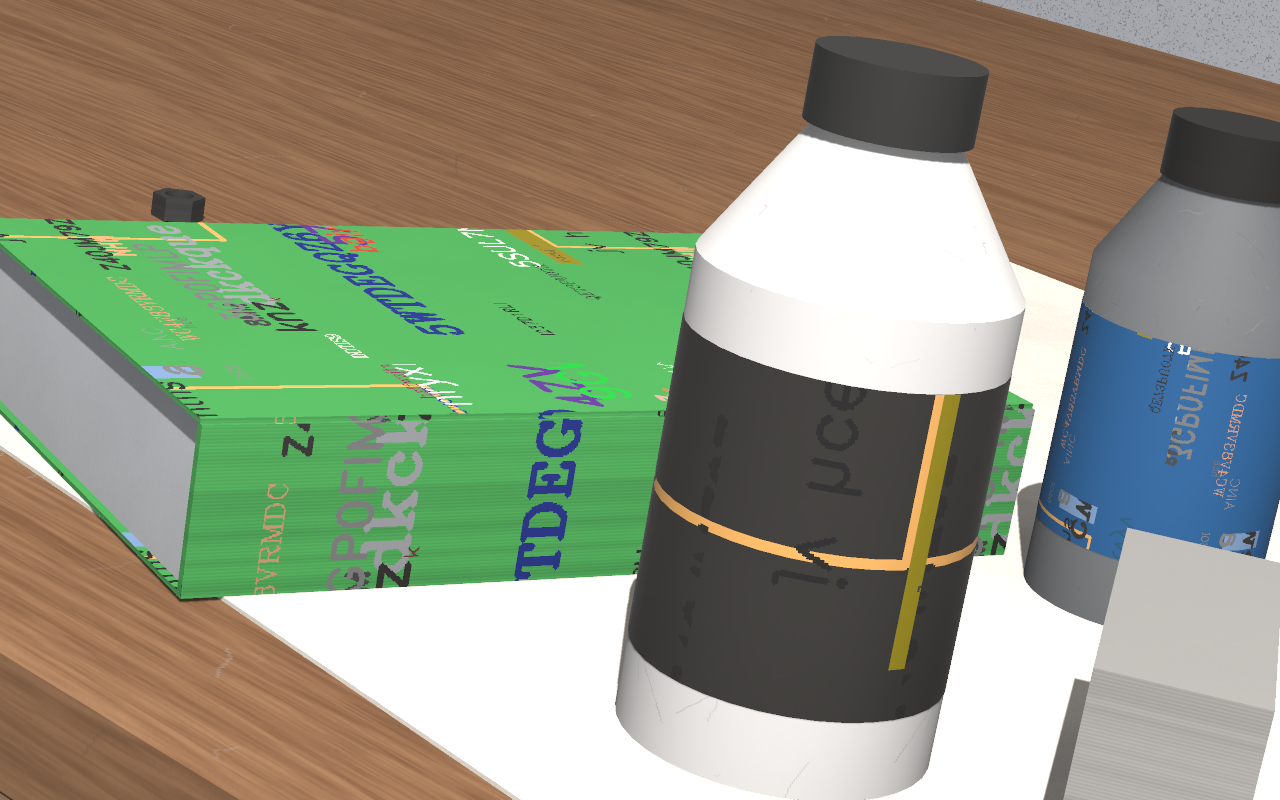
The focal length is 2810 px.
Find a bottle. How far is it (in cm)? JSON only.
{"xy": [828, 444], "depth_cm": 46.8}
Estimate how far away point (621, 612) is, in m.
0.559
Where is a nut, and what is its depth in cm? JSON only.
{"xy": [177, 205], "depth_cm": 79.4}
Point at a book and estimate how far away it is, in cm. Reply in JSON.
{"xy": [360, 397], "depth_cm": 54.6}
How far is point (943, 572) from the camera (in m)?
0.484
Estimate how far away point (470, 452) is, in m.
0.550
